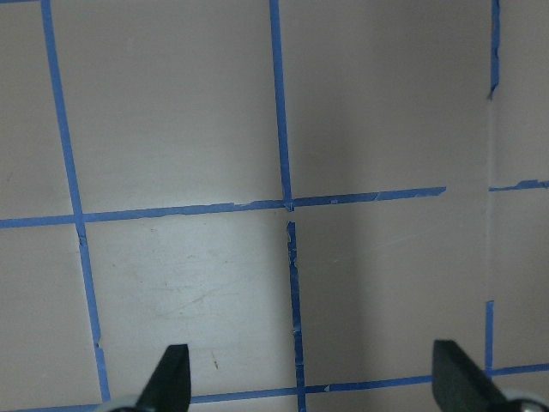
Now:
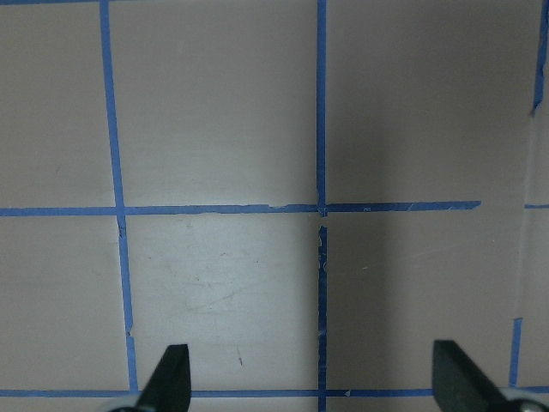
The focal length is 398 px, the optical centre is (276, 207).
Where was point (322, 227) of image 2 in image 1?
[290, 223]
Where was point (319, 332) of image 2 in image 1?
[294, 329]
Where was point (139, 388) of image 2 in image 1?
[112, 399]
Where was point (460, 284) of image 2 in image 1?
[430, 271]
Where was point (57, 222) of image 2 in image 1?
[13, 235]
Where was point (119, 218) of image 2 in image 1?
[78, 226]
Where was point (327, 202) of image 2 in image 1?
[293, 196]
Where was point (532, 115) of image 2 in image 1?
[490, 98]
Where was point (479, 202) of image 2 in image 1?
[445, 187]
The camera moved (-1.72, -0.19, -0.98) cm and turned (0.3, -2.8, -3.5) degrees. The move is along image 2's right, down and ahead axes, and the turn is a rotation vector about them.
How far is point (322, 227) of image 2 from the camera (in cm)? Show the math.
In image 1: (290, 223)
Lens distortion: small
With the camera's turn undone = (290, 223) rotated by (-0.3, 2.8, 3.5) degrees = (308, 227)
Disparity in x = 308 − 322 = -14 px
Pixels from centre = 308 − 276 = 32 px
Depth = (focal length × move right − pixels from centre × move ahead) / disparity = (398 × (-1.72) − 32 × (-0.98)) / (-14) = (-684.56 − (-31.36)) / (-14) = -653.2 / (-14) = 46.7 cm
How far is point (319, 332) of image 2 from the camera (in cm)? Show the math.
In image 1: (294, 329)
Lens distortion: small
With the camera's turn undone = (294, 329) rotated by (-0.3, 2.8, 3.5) degrees = (306, 333)
Disparity in x = 306 − 319 = -13 px
Pixels from centre = 306 − 276 = 30 px
Depth = (focal length × move right − pixels from centre × move ahead) / disparity = (398 × (-1.72) − 30 × (-0.98)) / (-13) = (-684.56 − (-29.4)) / (-13) = -655.16 / (-13) = 50.4 cm
